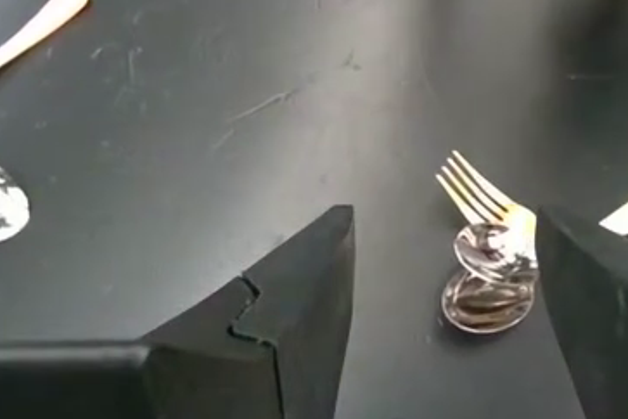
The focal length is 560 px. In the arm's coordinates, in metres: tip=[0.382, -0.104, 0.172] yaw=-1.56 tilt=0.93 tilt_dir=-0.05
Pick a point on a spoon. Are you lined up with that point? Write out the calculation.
Spoon: pixel (488, 253)
Spot straight below the gripper: (386, 385)
Error right in the picture ≈ 0.044 m
Error up in the picture ≈ 0.051 m
Picture right, in the arm's axes = (cos(yaw), sin(yaw)) = (cos(-1.56), sin(-1.56)) = (0.011, -1.000)
Picture up, in the arm's axes = (-sin(yaw), cos(yaw)) = (1.000, 0.011)
Move = error right · picture right + error up · picture up = 0.044 · (0.011, -1.000) + 0.051 · (1.000, 0.011) = (0.051, -0.043) m
New position = tip + move = (0.382, -0.104) + (0.051, -0.043) = (0.433, -0.147) m
Length of the move = √(0.051² + (-0.043)²) = 0.067 m
Lined up (within 0.02 m)? 0.067 ≥ 0.02, so no
